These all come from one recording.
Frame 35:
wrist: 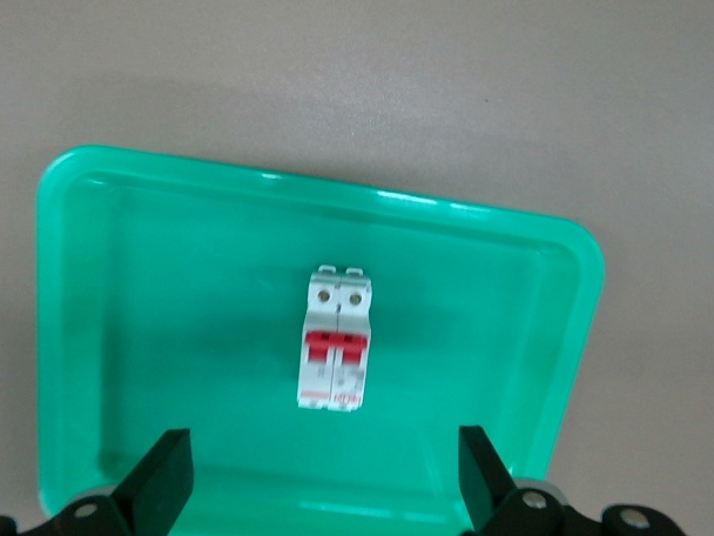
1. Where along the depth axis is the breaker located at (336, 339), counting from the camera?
23.1 cm
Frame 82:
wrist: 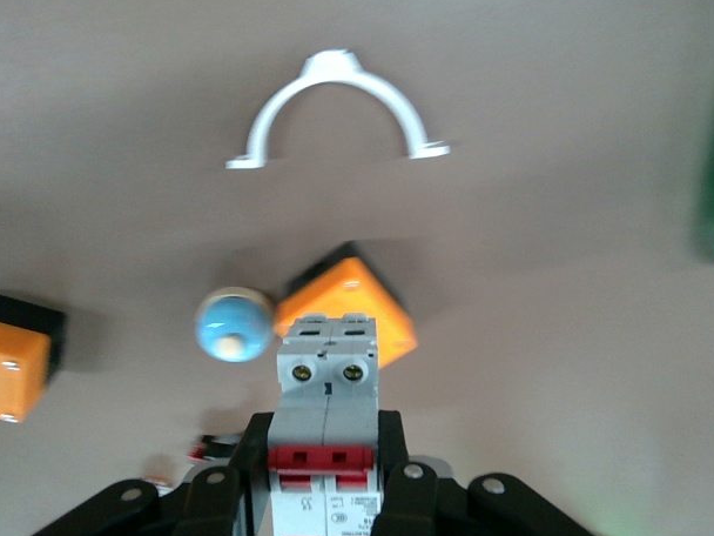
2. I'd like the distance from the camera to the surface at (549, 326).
41.5 cm
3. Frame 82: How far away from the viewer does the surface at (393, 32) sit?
29.9 cm
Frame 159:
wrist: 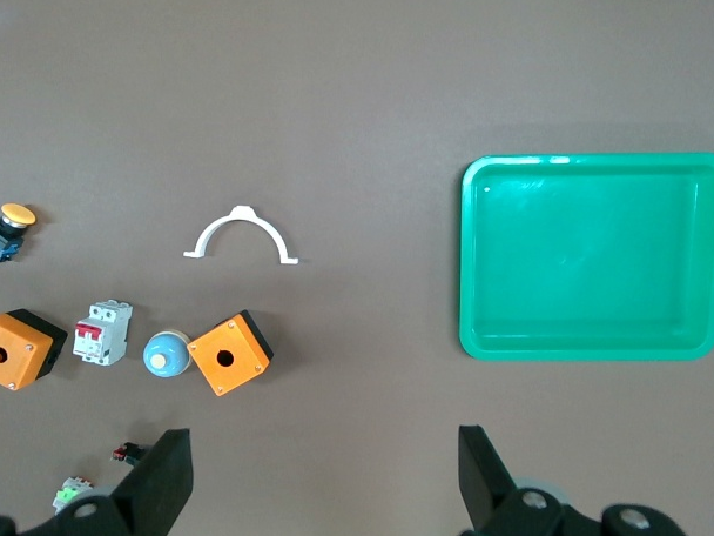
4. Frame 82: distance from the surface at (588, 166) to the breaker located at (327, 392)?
29.2 cm
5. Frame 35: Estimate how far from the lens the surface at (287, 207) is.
28.2 cm
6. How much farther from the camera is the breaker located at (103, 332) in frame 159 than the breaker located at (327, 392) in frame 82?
41.2 cm
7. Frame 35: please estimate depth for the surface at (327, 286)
25.2 cm
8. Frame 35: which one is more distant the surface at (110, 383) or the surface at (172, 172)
The surface at (110, 383)
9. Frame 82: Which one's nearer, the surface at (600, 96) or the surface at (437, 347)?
The surface at (600, 96)
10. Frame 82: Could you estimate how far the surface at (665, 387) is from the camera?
45.5 cm
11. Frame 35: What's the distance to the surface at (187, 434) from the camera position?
14.7 cm
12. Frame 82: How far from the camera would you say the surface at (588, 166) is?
34.5 cm
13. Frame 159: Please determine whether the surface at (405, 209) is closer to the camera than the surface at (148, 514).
No
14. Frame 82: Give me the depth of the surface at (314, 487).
14.0 cm
